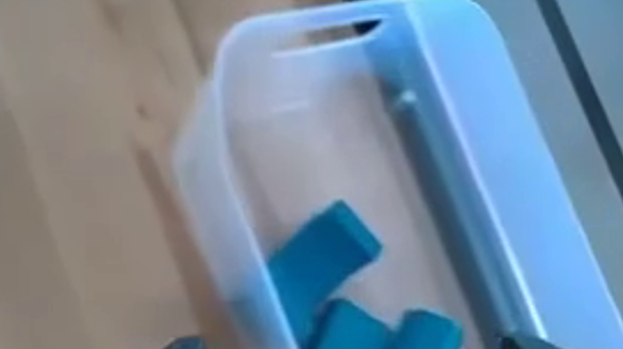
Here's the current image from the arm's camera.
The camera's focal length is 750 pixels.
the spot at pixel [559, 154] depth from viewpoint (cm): 176.9
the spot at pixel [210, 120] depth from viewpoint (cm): 27.7
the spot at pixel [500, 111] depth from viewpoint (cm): 34.6
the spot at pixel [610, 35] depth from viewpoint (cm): 201.8
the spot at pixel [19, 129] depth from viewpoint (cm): 30.3
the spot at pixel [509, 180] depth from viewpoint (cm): 35.1
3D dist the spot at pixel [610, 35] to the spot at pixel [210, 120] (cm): 195.6
